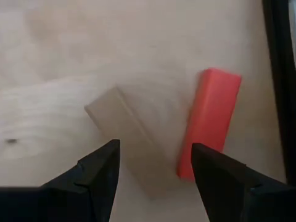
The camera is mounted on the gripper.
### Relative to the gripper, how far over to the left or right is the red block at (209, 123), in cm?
right by 3.7 centimetres

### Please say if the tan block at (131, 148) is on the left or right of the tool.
left

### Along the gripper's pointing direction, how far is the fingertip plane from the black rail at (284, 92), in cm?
approx. 3.8 centimetres

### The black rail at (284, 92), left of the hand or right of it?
right

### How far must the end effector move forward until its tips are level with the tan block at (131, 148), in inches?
approx. 1.0 inches

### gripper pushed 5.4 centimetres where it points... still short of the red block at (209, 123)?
no

